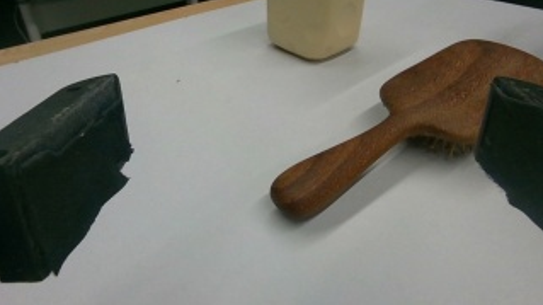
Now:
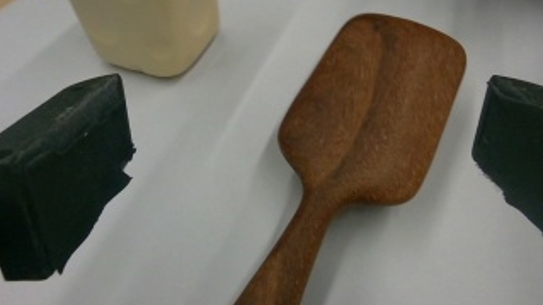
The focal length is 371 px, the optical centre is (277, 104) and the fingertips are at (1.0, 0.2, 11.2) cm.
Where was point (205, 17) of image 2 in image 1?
[349, 26]
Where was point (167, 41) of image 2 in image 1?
[320, 27]
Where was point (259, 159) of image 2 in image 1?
[360, 114]
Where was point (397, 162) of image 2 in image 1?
[468, 112]
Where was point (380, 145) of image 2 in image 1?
[458, 99]
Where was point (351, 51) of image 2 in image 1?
[454, 53]
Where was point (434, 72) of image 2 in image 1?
[521, 74]
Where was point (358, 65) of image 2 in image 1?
[456, 59]
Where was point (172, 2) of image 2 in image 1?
[332, 0]
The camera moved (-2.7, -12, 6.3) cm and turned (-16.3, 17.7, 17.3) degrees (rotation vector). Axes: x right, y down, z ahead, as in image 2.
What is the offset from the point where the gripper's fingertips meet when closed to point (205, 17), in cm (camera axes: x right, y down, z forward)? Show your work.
Same point in image 1: (349, 26)
Lens distortion: small
Without the rotation = (349, 26) rotated by (16.3, -17.7, -17.3) degrees = (189, -96)
Shift in y = -96 - 17 = -113 px
Pixels from centre = -96 - 104 = -200 px
Depth = (focal length * move down - pixels from centre * move ahead) / shift = (371 * (-12) - (-200) * 6.3) / (-113) = (-4452 - (-1260)) / (-113) = -3192 / (-113) = 28.2 cm
Right of the camera = (x - centre x) * depth / focal length = (205 - 277) * 28.2 / 371 = -5.5 cm
Down from the camera = (y - centre y) * depth / focal length = (17 - 104) * 28.2 / 371 = -6.6 cm
From the fingertips = (right, down, depth) - fingertips = (-5.5, -6.6, 28.2) - (1.0, 0.2, 11.2) = (-6.5, -6.8, 17.0) cm
Between the fingers? no
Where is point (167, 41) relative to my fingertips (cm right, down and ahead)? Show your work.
Same point in image 1: (320, 27)
Lens distortion: small
Without the rotation = (320, 27) rotated by (16.3, -17.7, -17.3) degrees = (157, -88)
Shift in y = -88 - 41 = -129 px
Pixels from centre = -88 - 104 = -192 px
Depth = (focal length * move down - pixels from centre * move ahead) / shift = (371 * (-12) - (-192) * 6.3) / (-129) = (-4452 - (-1209.6)) / (-129) = -3242.4 / (-129) = 25.1 cm
Right of the camera = (x - centre x) * depth / focal length = (167 - 277) * 25.1 / 371 = -7.4 cm
Down from the camera = (y - centre y) * depth / focal length = (41 - 104) * 25.1 / 371 = -4.3 cm
From the fingertips = (right, down, depth) - fingertips = (-7.4, -4.3, 25.1) - (1.0, 0.2, 11.2) = (-8.4, -4.5, 13.9) cm
Between the fingers? no
